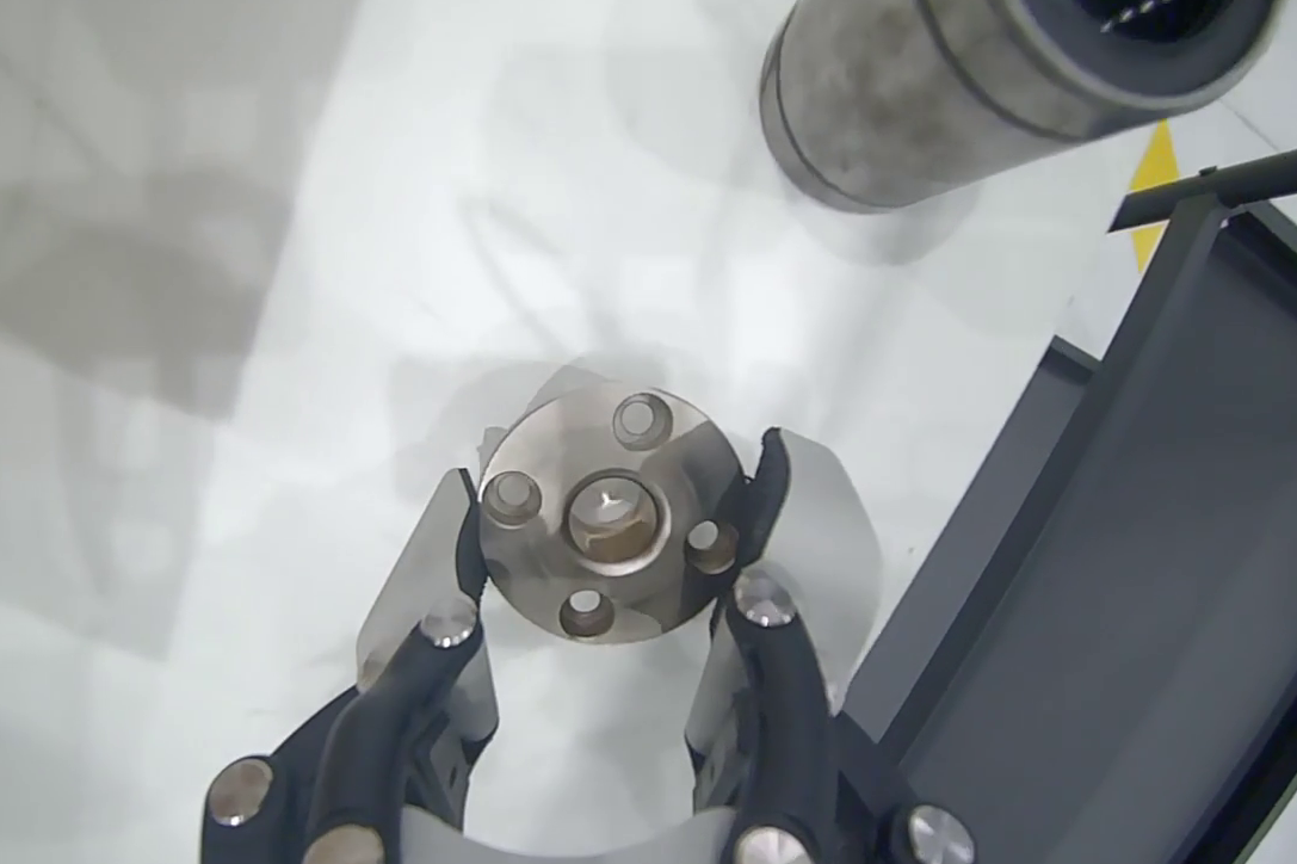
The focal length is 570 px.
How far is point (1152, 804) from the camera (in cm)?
43.1
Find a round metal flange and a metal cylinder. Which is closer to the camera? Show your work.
Round metal flange: at (595, 493), depth ≈ 10.6 cm
Metal cylinder: at (993, 20), depth ≈ 6.1 cm
Comparison: 6.1 < 10.6
Closer: metal cylinder
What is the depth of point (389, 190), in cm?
12.4
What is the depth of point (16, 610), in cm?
14.7
